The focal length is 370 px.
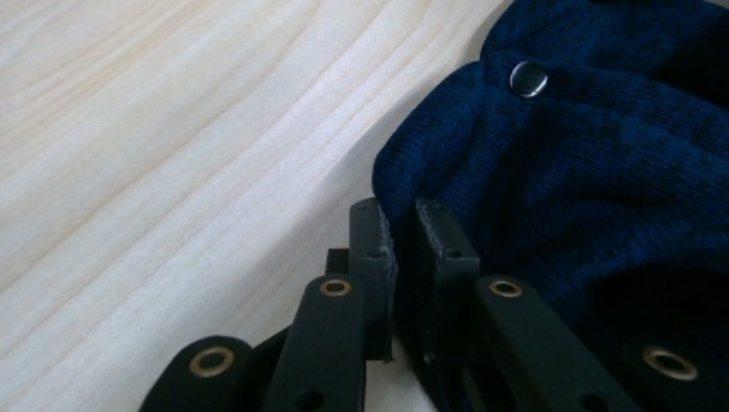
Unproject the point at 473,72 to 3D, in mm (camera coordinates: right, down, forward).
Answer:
(37, -44, 123)

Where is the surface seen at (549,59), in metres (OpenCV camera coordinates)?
(0.068, -0.053, 0.135)

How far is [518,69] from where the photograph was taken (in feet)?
0.413

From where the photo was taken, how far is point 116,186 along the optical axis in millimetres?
111

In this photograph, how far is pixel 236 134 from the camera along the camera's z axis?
12.1 cm

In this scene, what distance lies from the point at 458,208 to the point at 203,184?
0.077m

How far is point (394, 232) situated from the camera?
97 millimetres

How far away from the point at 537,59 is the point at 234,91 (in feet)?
0.350

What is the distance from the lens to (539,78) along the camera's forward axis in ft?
0.400

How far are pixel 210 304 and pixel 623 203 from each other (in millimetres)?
115

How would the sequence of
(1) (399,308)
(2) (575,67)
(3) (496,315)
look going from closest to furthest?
(3) (496,315) → (1) (399,308) → (2) (575,67)

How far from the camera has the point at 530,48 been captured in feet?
0.448

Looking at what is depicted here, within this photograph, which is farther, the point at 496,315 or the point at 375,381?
the point at 375,381

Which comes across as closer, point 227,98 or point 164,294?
point 164,294

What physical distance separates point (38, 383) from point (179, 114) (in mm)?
83

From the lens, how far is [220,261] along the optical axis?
10.9cm

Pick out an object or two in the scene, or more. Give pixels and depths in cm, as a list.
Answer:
- round shiny metal snap [526, 78]: 12.3 cm

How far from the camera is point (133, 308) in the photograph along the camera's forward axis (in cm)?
10.2
